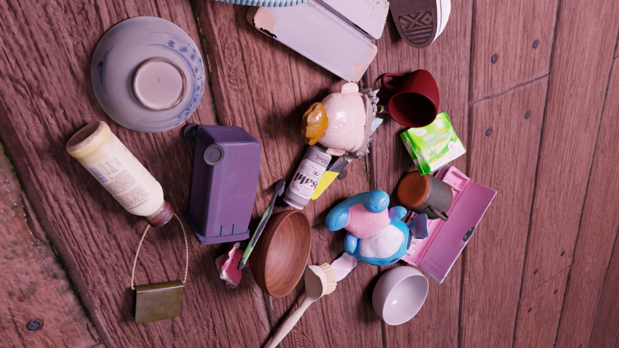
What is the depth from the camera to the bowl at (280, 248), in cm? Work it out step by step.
Edge pixels: (304, 213), (262, 290)
Actual size parallel to the image plane ≈ 14.7 cm
Apparent size = √((304 - 262)² + (290 - 213)²) = 88 px
Focal length ≈ 440 px
Distance from the camera = focal length · actual size / apparent size = 440 · 14.7 / 88 = 73.5 cm
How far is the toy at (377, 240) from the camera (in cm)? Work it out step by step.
Edge pixels: (332, 262), (428, 234)
Actual size parallel to the image plane ≈ 19.2 cm
Apparent size = √((428 - 332)² + (262 - 234)²) = 100 px
Distance from the camera = focal length · actual size / apparent size = 440 · 19.2 / 100 = 84.5 cm
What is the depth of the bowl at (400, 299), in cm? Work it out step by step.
Edge pixels: (400, 266), (400, 324)
Actual size parallel to the image plane ≈ 13.0 cm
Apparent size = 324 - 266 = 58 px
Distance from the camera = focal length · actual size / apparent size = 440 · 13.0 / 58 = 98.6 cm
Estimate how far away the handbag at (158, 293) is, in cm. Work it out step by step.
Edge pixels: (174, 213), (173, 318)
Actual size parallel to the image plane ≈ 16.3 cm
Apparent size = √((174 - 173)² + (318 - 213)²) = 105 px
Distance from the camera = focal length · actual size / apparent size = 440 · 16.3 / 105 = 68.3 cm
